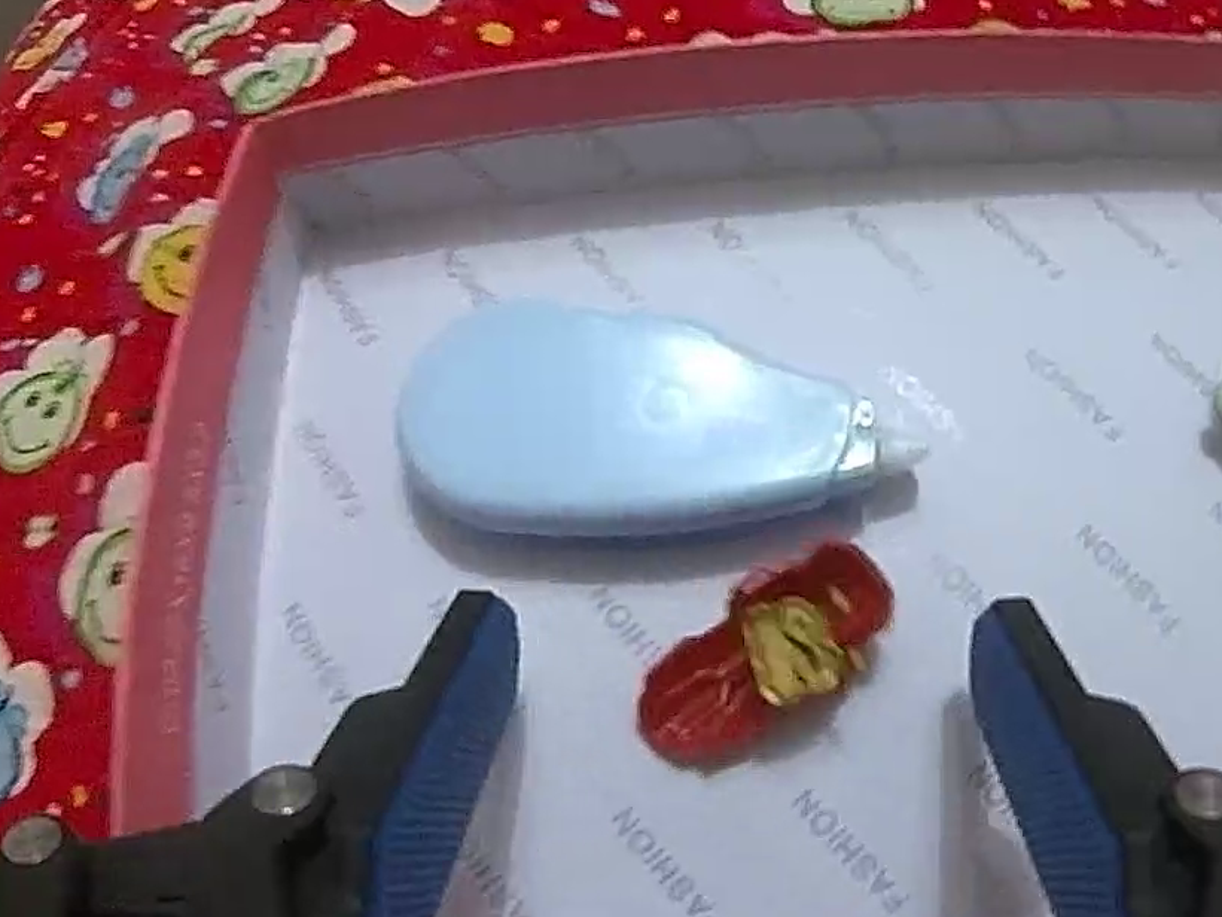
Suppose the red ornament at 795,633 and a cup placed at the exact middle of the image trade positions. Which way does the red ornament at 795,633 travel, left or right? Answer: left
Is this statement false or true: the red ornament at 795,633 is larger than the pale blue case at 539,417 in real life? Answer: false
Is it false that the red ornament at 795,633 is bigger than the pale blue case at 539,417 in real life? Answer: yes
